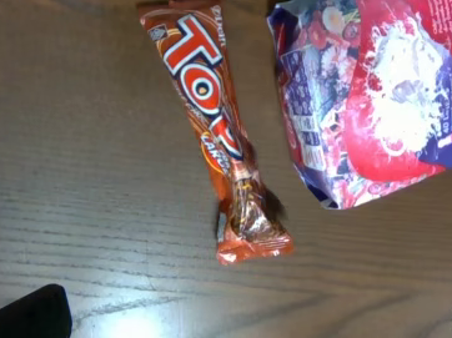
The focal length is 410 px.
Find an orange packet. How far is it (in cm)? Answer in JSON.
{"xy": [181, 23], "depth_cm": 23.4}
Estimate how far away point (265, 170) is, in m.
0.290
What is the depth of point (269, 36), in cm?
27.4
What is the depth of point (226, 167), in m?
0.255
